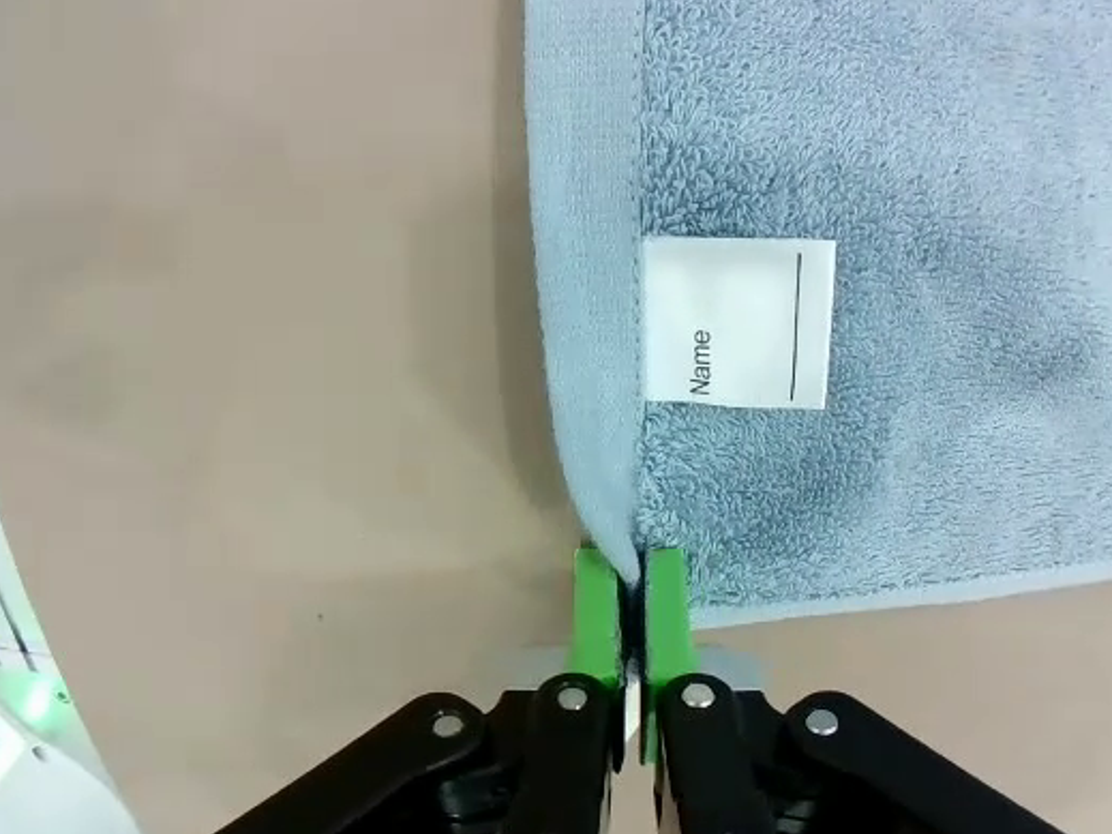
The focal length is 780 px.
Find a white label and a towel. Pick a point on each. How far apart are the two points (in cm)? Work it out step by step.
White label: at (738, 307), depth ≈ 13.7 cm
Towel: at (1005, 88), depth ≈ 12.3 cm
Difference across the image ≈ 6.6 cm
Depth difference = 13.7 - 12.3 = 1.4 cm
Distance = sqrt(difference across the image^2 + depth difference^2) = sqrt(6.6^2 + 1.4^2) = 6.7 cm
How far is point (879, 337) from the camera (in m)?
0.141
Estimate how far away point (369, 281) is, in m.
0.132
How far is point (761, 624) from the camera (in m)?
0.166
